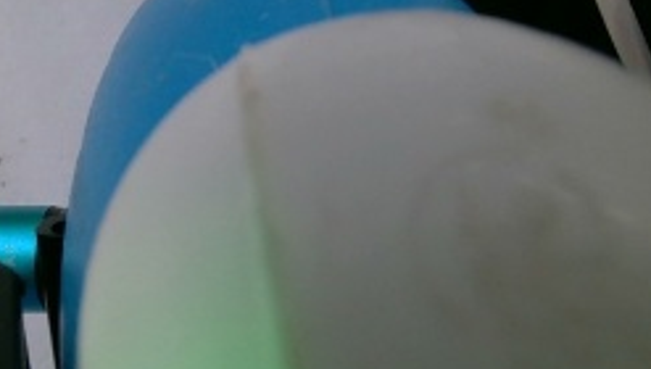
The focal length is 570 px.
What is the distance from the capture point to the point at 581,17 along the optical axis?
0.920 feet

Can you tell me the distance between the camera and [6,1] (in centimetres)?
21.6

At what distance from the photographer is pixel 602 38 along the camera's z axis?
284 millimetres

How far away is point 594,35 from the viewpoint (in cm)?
28.4

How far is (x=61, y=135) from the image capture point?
0.209 meters

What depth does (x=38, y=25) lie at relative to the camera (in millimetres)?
216

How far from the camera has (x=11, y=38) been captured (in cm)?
21.3

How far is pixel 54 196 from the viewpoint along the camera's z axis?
0.670 feet
